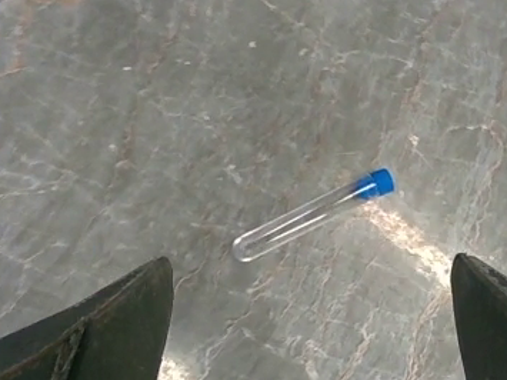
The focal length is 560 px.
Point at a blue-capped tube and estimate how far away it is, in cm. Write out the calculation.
Location: (302, 219)
Opposite edges: (235, 253), (390, 177)
Size in the image = sqrt((390 - 235)^2 + (253 - 177)^2) = 173 px
Real size ≈ 8.4 cm
Distance = focal length * real size / size in the image = 560 * 8.4 / 173 = 27.2 cm
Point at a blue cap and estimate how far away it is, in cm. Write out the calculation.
Location: (377, 183)
Opposite edges: (357, 188), (391, 179)
Size in the image = sqrt((391 - 357)^2 + (188 - 179)^2) = 35 px
Real size ≈ 1.8 cm
Distance = focal length * real size / size in the image = 560 * 1.8 / 35 = 28.8 cm
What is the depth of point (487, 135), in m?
0.299
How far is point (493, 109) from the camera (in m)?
0.301
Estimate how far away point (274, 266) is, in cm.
27.4
